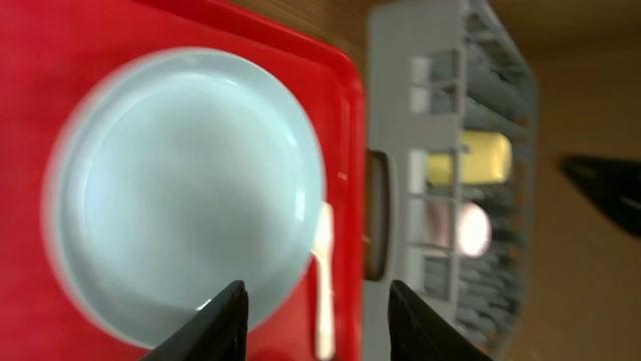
[request] Should the operator aim the camera further left or right to push the round plate located at x=185, y=185 out of the frame sooner?
[reply] right
[request] After turning this image 90 degrees to the right, is the round plate located at x=185, y=185 in the top or bottom half?
[reply] top
[request] From which side should air be blown at the red tray located at x=70, y=39 to move it toward the photo's middle, left or right?
[reply] left
